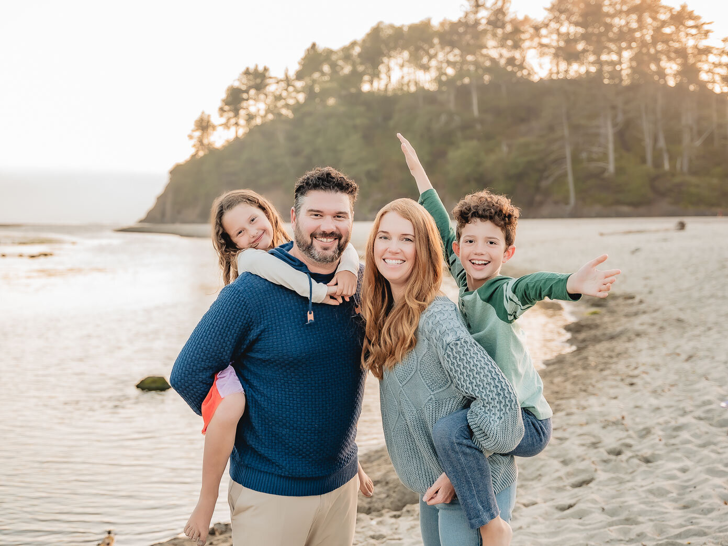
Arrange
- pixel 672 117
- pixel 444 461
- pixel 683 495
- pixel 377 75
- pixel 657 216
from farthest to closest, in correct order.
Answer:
pixel 377 75
pixel 672 117
pixel 657 216
pixel 683 495
pixel 444 461

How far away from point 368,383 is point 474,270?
20.7 ft

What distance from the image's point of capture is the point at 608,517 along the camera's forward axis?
3873mm

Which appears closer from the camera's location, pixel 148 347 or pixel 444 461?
pixel 444 461

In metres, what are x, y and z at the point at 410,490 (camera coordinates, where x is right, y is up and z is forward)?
(0.41, -1.92, 4.97)

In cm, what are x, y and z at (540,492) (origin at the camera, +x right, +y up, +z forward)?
(140, -175, 449)

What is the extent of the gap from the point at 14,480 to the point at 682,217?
36.6m

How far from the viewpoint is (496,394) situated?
6.20ft

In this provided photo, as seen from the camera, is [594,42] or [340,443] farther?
[594,42]

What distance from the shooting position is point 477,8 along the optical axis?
184 ft

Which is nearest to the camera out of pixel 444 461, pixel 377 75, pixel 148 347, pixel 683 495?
pixel 444 461

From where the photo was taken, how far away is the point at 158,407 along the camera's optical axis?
772 centimetres

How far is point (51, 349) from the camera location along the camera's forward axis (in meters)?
11.3

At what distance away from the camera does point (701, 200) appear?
122 ft

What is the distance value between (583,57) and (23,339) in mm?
48628

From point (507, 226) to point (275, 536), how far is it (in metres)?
1.59

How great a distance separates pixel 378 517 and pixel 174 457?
8.77 ft

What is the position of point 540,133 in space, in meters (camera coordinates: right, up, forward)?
(15.19, 11.96, 48.48)

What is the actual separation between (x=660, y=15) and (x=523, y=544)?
51.2 metres

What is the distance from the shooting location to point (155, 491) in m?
5.33

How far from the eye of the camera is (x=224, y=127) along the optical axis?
7671cm

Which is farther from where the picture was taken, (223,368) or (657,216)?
(657,216)

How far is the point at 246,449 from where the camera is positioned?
2.19 m
